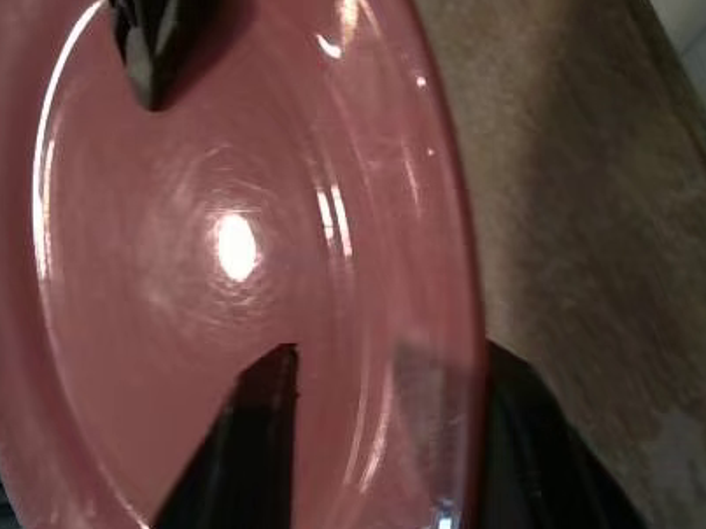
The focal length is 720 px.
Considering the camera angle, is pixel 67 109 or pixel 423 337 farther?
pixel 67 109

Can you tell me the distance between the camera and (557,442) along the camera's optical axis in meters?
0.08

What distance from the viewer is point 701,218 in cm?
17.3

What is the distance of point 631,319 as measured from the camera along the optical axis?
0.19m

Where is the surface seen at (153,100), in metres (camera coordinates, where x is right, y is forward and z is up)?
(-0.041, 0.146, 0.033)

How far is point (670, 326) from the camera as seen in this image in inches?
7.05

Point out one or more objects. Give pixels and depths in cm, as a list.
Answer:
- pink plate (212,254): 15.1 cm

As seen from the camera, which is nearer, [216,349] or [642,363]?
[216,349]

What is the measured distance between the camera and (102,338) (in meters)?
0.19

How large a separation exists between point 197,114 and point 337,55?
48 millimetres

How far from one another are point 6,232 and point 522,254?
157mm

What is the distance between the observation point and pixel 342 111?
4.32 inches

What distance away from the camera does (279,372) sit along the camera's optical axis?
9.4 centimetres

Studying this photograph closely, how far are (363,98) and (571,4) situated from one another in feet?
0.47

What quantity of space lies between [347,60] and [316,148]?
0.02m

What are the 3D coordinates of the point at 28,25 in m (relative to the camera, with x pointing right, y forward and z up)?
(-0.081, 0.178, 0.060)

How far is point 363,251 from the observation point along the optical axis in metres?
0.12

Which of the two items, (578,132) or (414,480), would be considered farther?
(578,132)
